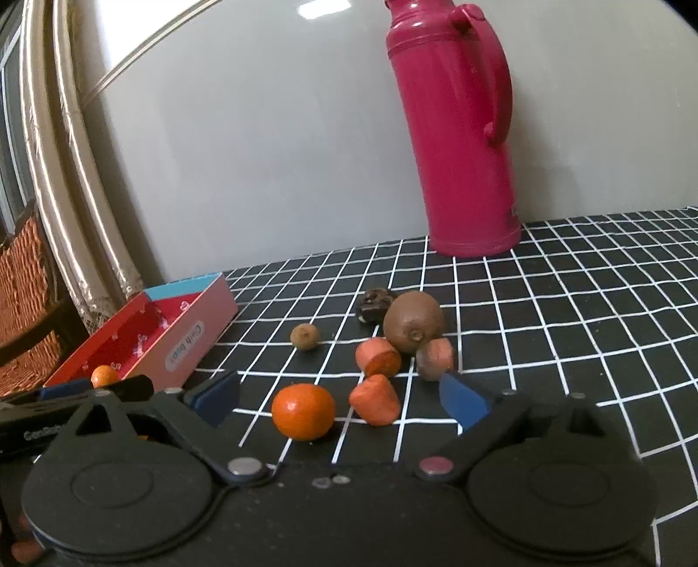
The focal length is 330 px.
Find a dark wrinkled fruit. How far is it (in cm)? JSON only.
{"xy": [373, 304], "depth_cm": 30.6}
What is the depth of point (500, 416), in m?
0.073
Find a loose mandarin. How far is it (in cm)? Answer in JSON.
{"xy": [303, 411], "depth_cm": 19.5}
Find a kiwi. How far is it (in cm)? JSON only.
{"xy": [414, 322], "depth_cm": 24.1}
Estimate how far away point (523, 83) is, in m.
0.353
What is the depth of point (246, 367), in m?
0.309
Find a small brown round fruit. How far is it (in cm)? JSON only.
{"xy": [304, 337], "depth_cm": 30.1}
